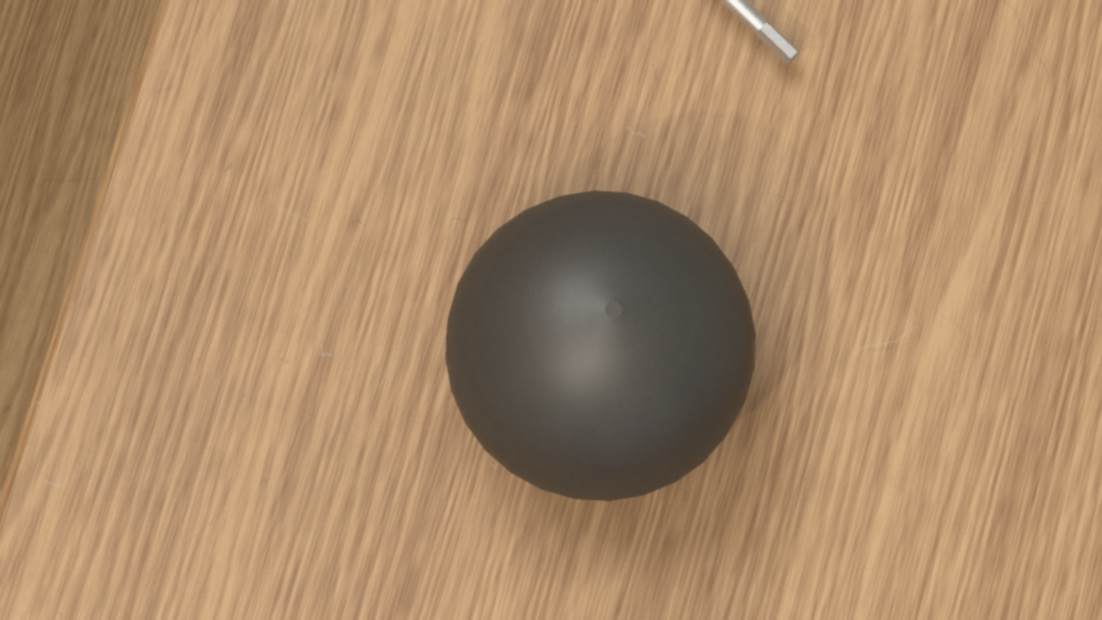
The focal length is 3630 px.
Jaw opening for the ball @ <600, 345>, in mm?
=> 65 millimetres
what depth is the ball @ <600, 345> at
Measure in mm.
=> 747 millimetres
